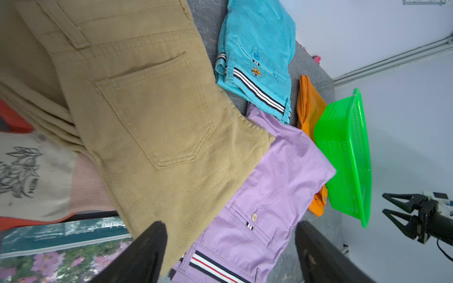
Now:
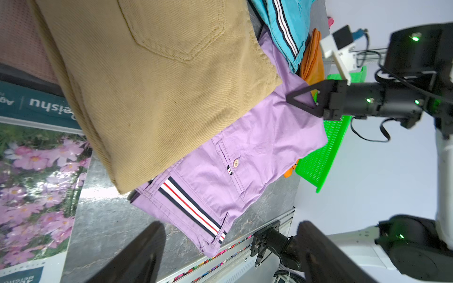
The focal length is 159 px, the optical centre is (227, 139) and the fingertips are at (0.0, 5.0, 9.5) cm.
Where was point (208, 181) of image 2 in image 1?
[230, 243]
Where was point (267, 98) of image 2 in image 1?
[267, 152]
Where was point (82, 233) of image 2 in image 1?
out of view
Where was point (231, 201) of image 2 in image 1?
[259, 255]
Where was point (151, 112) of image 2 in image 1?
[172, 209]
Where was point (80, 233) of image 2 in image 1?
out of view
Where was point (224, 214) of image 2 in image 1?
[255, 270]
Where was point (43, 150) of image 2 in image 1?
[109, 255]
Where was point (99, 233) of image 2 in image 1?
out of view
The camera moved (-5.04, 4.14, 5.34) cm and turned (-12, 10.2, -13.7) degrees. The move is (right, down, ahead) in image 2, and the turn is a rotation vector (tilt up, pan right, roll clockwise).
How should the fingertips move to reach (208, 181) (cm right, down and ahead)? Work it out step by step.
Same point in image 1: (230, 243)
Lens distortion: small
Without the rotation = (230, 243) rotated by (12, -10.2, 13.7) degrees = (184, 197)
Shift in x = 184 - 208 = -24 px
Pixels from centre = 184 - 227 = -43 px
Depth = (focal length * move right - pixels from centre * move ahead) / shift = (159 * (-5.04) - (-43) * 5.34) / (-24) = (-801.36 - (-229.62)) / (-24) = -571.74 / (-24) = 23.8 cm
Right of the camera: about -2.9 cm
Down from the camera: about 5.9 cm
From the fingertips = (right, down, depth) - fingertips = (-2.9, 5.9, 23.8) - (0.0, 5.0, 9.5) = (-2.9, 0.9, 14.3) cm
Would closing now pinch that exact spot? no
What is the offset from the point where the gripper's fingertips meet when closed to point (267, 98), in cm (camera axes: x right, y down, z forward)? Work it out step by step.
Same point in image 1: (267, 152)
Lens distortion: small
Without the rotation = (267, 152) rotated by (12, -10.2, 13.7) degrees = (238, 124)
Shift in x = 238 - 267 = -29 px
Pixels from centre = 238 - 227 = 11 px
Depth = (focal length * move right - pixels from centre * move ahead) / shift = (159 * (-5.04) - 11 * 5.34) / (-29) = (-801.36 - 58.74) / (-29) = -860.1 / (-29) = 29.7 cm
Right of the camera: about 7.6 cm
Down from the camera: about -7.2 cm
From the fingertips = (right, down, depth) - fingertips = (7.6, -7.2, 29.7) - (0.0, 5.0, 9.5) = (7.6, -12.2, 20.2) cm
Would closing now pinch that exact spot? no
